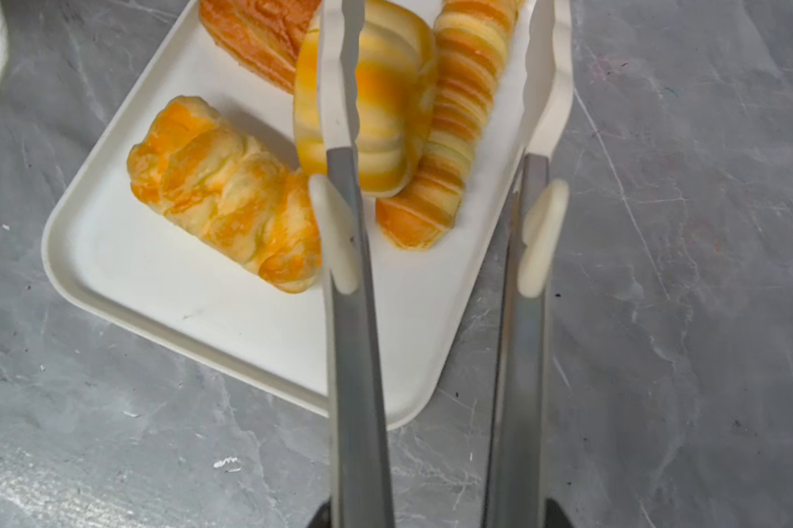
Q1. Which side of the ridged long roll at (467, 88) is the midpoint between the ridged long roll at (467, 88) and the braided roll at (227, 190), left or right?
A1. left

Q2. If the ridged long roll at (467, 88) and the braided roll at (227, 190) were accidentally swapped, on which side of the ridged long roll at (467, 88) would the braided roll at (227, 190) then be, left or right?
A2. right

